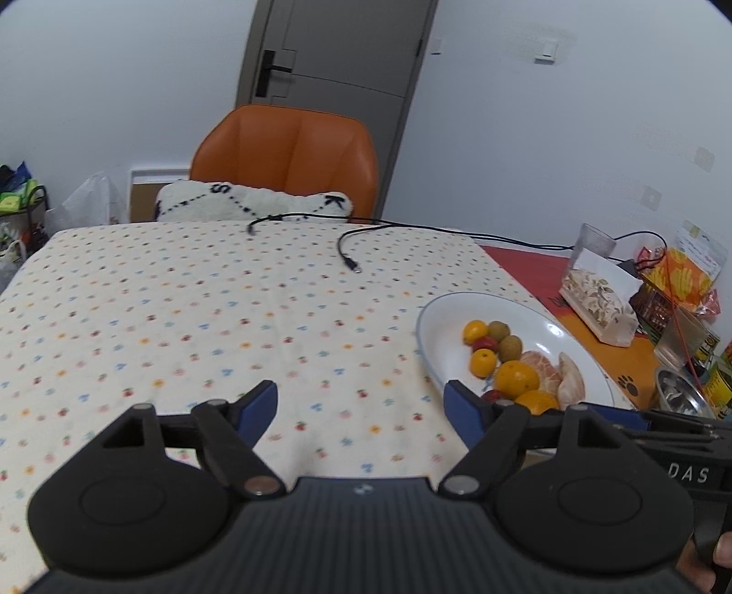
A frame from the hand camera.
How far is the spot at pixel (523, 187) from where the picture was taken?
=> Approximately 102.3 cm.
Does the spot at pixel (216, 387) lie farther from the camera than the spot at pixel (550, 129)? (yes/no)
=> No.
Going by depth from the camera, is the spot at pixel (442, 372) the nearer one relative to the spot at pixel (479, 256)? (yes/no)
=> Yes.
Assess if the spot at pixel (326, 22) is at a larger distance from the camera than the spot at pixel (227, 447). (yes/no)
=> Yes.
The spot at pixel (326, 22) from the spot at pixel (479, 256), distance?
=> Approximately 145.1 cm.
